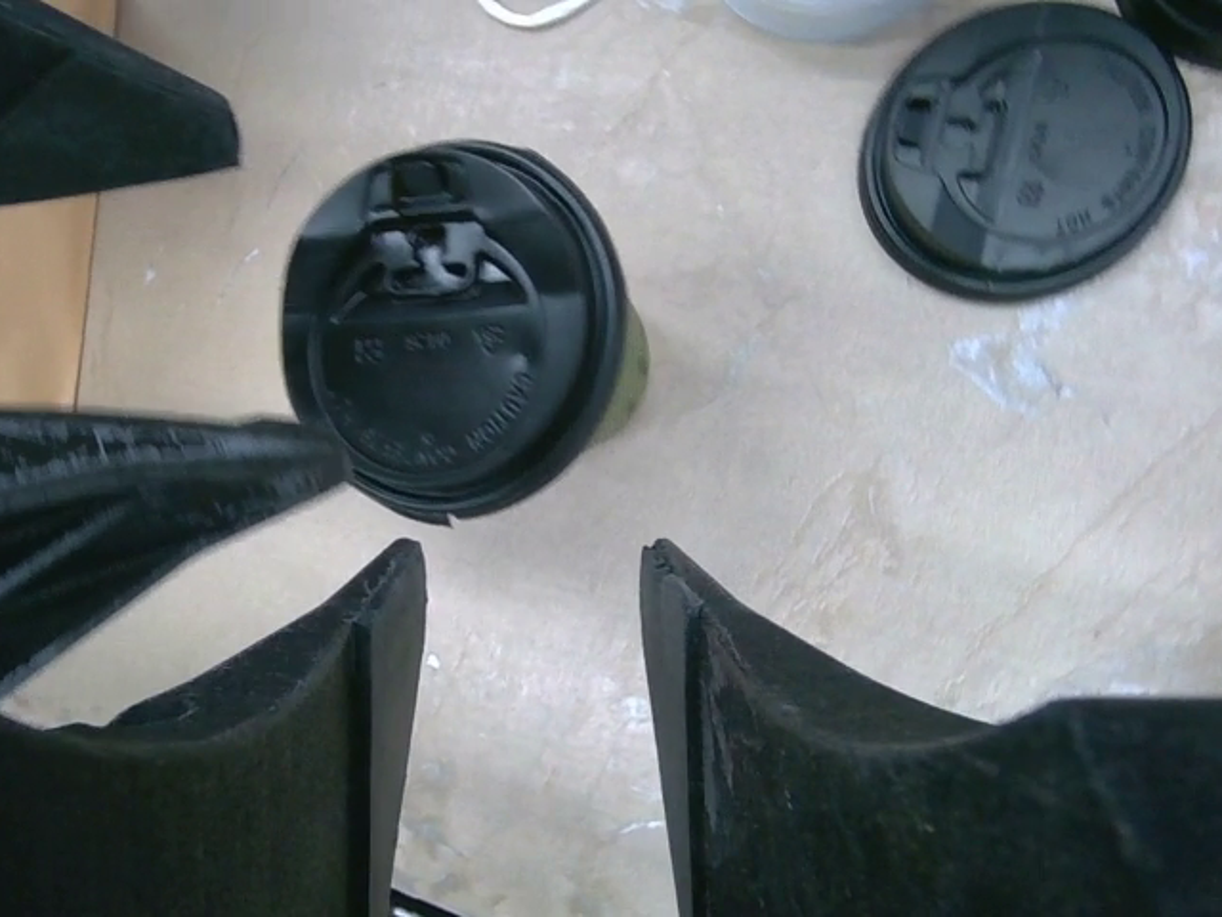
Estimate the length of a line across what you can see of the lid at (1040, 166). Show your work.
Real size ≈ 8.4 cm
Edges: (924, 50), (1125, 251)
Size in pixels = √((1125 - 924)² + (251 - 50)²) = 284 px
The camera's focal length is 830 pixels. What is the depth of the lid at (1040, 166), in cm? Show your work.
Depth = focal length · real size / size in pixels = 830 · 8.4 / 284 = 24.5 cm
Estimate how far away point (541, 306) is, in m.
0.185
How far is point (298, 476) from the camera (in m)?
0.129
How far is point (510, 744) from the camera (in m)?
0.318
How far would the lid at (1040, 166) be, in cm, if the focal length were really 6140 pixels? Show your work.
Depth = focal length · real size / size in pixels = 6140 · 8.4 / 284 = 181.6 cm
